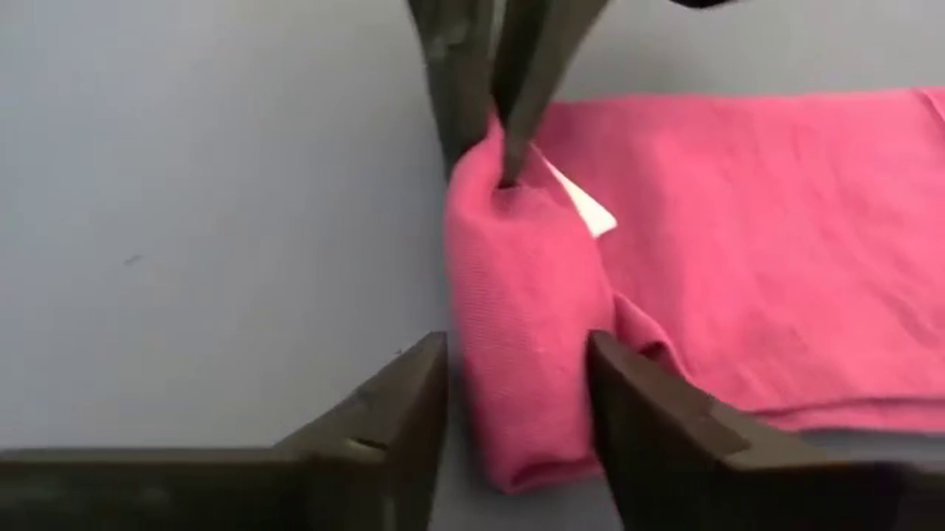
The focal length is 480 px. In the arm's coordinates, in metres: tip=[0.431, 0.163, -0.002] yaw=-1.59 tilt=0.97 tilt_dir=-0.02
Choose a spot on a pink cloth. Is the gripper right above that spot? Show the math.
Pink cloth: pixel (765, 266)
Going straight down, the gripper lands at: (519, 349)
Error right in the picture ≈ 0.081 m
Error up in the picture ≈ 0.039 m
Picture right, in the arm's axes = (cos(yaw), sin(yaw)) = (cos(-1.59), sin(-1.59)) = (-0.019, -1.000)
Picture up, in the arm's axes = (-sin(yaw), cos(yaw)) = (1.000, -0.019)
Move = error right · picture right + error up · picture up = 0.081 · (-0.019, -1.000) + 0.039 · (1.000, -0.019) = (0.037, -0.082) m
New position = tip + move = (0.431, 0.163) + (0.037, -0.082) = (0.468, 0.081) m
Distance to move = √(0.037² + (-0.082)²) = 0.090 m
Lined up (within 0.02 m)? 0.090 ≥ 0.02, so no
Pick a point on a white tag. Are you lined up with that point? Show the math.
White tag: pixel (601, 219)
Going straight down, the gripper lands at: (519, 349)
Error right in the picture ≈ 0.031 m
Error up in the picture ≈ 0.054 m
Picture right, in the arm's axes = (cos(yaw), sin(yaw)) = (cos(-1.59), sin(-1.59)) = (-0.019, -1.000)
Picture up, in the arm's axes = (-sin(yaw), cos(yaw)) = (1.000, -0.019)
Move = error right · picture right + error up · picture up = 0.031 · (-0.019, -1.000) + 0.054 · (1.000, -0.019) = (0.053, -0.032) m
New position = tip + move = (0.431, 0.163) + (0.053, -0.032) = (0.484, 0.131) m
Distance to move = √(0.053² + (-0.032)²) = 0.062 m
Lined up (within 0.02 m)? 0.062 ≥ 0.02, so no
